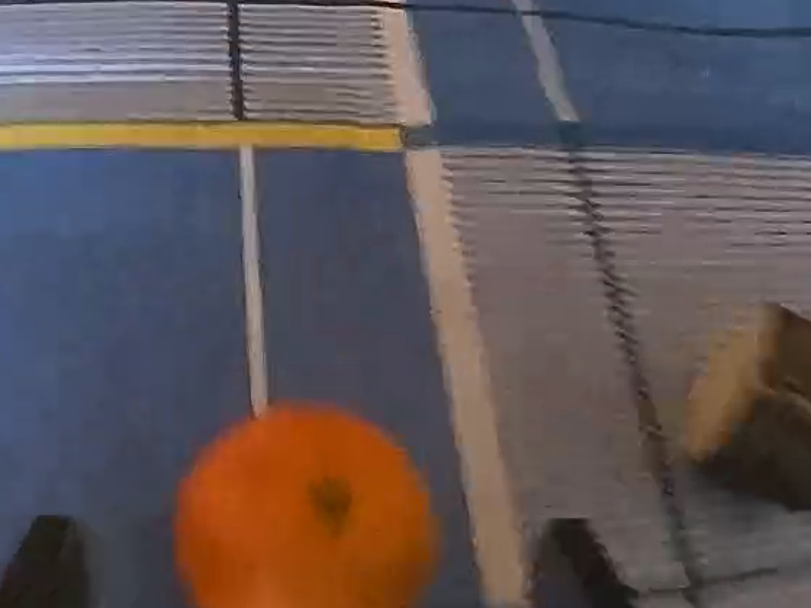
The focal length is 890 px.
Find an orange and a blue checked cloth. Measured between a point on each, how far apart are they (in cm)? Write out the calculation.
Orange: pixel (308, 537), depth ≈ 11.3 cm
Blue checked cloth: pixel (54, 331), depth ≈ 16.1 cm
Offset in the image plane ≈ 5.3 cm
Depth offset = 16.1 - 11.3 = 4.8 cm
Distance = sqrt(offset in the image plane^2 + depth offset^2) = sqrt(5.3^2 + 4.8^2) = 7.2 cm
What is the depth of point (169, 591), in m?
0.137
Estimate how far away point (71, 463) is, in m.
0.148
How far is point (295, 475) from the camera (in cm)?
11.7
